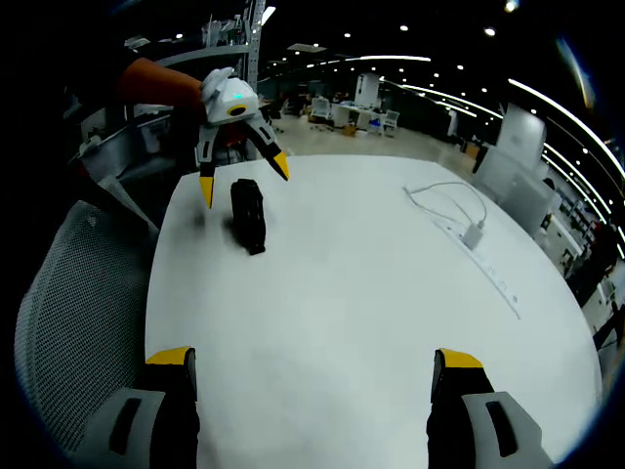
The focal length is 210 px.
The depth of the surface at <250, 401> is 15 cm.
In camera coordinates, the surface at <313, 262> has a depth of 30 cm.
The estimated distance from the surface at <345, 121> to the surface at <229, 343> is 439 cm.
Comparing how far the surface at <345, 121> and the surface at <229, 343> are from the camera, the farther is the surface at <345, 121>.
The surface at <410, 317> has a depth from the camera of 24 cm.
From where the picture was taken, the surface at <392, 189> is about 52 cm away.
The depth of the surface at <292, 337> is 21 cm.
